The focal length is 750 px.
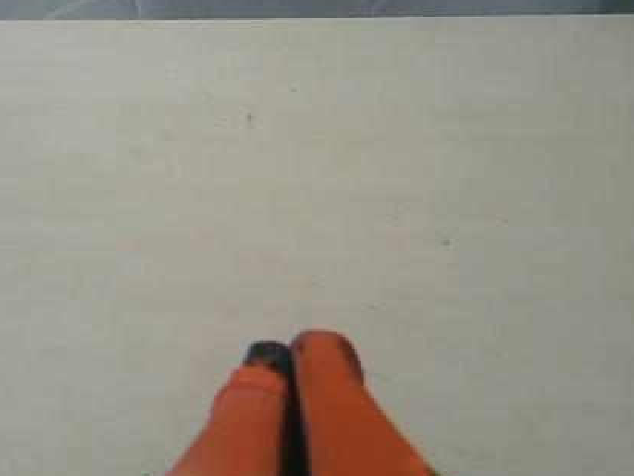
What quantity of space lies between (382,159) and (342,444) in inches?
15.67

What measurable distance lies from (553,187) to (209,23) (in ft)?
1.119

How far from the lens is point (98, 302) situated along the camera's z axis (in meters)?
0.381

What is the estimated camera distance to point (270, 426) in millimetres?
90

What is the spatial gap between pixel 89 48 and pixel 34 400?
0.365 meters

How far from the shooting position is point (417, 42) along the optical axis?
607 mm

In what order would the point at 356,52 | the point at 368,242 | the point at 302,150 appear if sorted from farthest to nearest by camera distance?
the point at 356,52 > the point at 302,150 > the point at 368,242

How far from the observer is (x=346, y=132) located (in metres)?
0.501

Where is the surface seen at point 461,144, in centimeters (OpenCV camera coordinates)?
(9.3, -6.0, 48.7)

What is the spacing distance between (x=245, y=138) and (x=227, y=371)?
0.198 m

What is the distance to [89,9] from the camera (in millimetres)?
778

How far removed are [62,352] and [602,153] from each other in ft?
1.102

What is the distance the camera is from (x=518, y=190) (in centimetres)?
44.6

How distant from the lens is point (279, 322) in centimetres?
36.8

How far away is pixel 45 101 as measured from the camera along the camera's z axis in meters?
0.542

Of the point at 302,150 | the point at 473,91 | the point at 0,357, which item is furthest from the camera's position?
the point at 473,91

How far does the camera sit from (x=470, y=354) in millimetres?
351

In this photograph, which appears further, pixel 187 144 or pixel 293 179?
pixel 187 144

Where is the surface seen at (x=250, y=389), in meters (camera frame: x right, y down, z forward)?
(-0.009, 0.020, 0.099)

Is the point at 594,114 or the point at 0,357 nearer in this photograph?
the point at 0,357

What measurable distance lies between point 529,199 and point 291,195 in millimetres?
137

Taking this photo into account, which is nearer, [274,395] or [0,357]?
[274,395]

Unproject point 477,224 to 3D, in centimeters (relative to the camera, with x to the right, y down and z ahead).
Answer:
(8.9, -0.8, 42.4)
